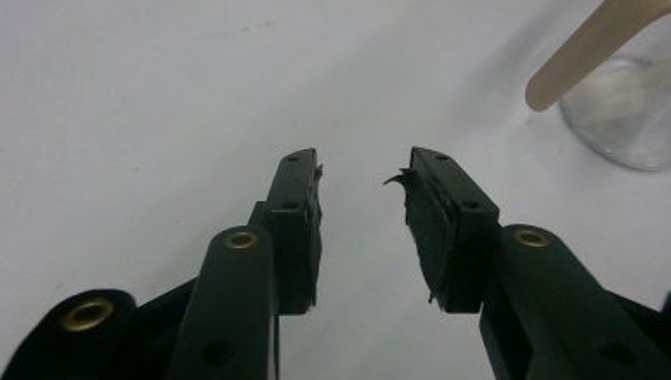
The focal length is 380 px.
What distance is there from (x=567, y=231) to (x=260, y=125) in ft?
0.53

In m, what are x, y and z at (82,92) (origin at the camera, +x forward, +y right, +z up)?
(0.194, -0.132, 0.051)

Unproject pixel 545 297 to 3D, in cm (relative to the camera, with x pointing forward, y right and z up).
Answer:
(6.0, 3.4, -1.7)

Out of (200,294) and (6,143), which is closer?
(200,294)

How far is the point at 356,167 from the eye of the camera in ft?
0.61

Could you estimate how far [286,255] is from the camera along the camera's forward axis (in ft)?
0.27

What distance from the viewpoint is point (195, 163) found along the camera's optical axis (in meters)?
0.18

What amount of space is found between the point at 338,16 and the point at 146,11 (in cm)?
11.2

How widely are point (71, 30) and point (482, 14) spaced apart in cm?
23.9

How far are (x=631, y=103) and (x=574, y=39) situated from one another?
79 mm

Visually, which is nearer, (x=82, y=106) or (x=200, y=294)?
(x=200, y=294)

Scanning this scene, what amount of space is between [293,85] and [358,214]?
0.08m

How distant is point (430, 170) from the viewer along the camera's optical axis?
9.6cm

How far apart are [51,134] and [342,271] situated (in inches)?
6.22

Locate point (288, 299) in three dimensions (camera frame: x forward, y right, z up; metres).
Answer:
(0.084, -0.010, -0.024)

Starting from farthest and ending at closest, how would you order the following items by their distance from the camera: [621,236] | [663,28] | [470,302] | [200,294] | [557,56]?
[663,28], [621,236], [557,56], [470,302], [200,294]

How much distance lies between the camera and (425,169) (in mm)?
98

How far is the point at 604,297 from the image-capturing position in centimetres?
6.0

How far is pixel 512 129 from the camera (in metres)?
0.20

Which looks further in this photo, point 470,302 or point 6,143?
point 6,143

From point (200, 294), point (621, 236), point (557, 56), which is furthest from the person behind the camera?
point (621, 236)

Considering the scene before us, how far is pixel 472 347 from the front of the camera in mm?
159

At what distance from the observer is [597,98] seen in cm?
20.3
